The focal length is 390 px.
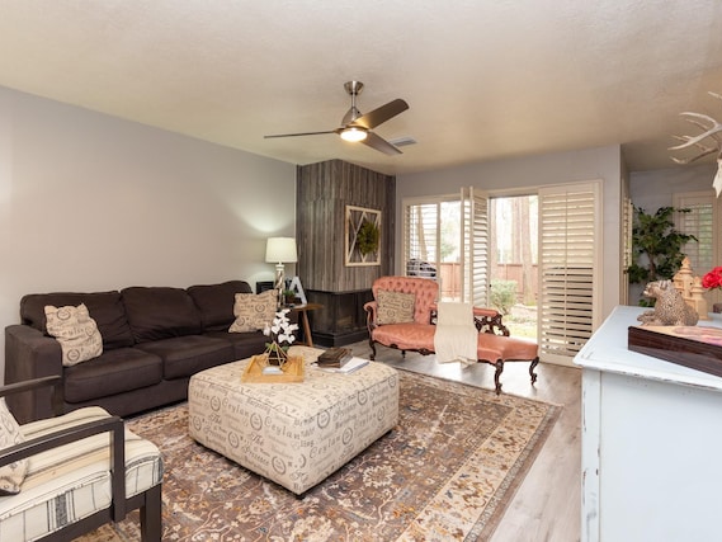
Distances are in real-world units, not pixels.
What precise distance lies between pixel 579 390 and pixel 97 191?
494 cm

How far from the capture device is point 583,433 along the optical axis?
126 cm

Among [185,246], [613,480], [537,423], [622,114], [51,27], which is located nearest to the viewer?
[613,480]

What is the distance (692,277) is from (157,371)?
11.2 ft

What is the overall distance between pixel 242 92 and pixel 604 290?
172 inches

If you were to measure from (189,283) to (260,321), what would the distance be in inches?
40.0

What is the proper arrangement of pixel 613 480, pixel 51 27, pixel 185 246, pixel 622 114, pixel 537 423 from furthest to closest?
pixel 185 246
pixel 622 114
pixel 537 423
pixel 51 27
pixel 613 480

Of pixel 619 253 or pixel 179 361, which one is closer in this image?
pixel 179 361

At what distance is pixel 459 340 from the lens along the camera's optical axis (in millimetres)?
3818

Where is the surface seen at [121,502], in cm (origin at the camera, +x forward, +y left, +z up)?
(144, 91, -87)

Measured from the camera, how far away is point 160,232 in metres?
4.07

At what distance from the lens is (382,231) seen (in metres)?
6.22

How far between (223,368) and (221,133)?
265 centimetres

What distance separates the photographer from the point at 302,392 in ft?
7.42

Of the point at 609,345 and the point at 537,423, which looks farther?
the point at 537,423

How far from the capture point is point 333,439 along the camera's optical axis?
218 cm

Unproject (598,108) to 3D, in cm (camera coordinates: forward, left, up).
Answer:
(349, -204, 140)

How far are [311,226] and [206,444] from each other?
139 inches

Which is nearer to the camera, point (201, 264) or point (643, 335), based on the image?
point (643, 335)

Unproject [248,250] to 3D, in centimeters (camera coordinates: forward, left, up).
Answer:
(495, 145, 26)

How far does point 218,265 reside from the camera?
15.2ft

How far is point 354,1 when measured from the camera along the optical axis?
2007 mm

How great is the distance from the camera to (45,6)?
1999 mm
